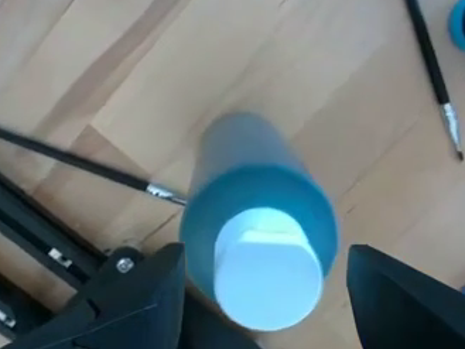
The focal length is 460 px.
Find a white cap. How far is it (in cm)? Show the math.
Location: (267, 271)
Endpoints: (268, 208), (268, 329)
Span in pixels = 329 - 208 = 121 px
Real span: about 3.1 cm
Depth = focal length * real span / span in pixels = 460 * 3.1 / 121 = 11.8 cm
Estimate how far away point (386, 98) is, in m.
0.263
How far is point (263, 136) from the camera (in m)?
0.200
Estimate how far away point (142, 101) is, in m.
0.261
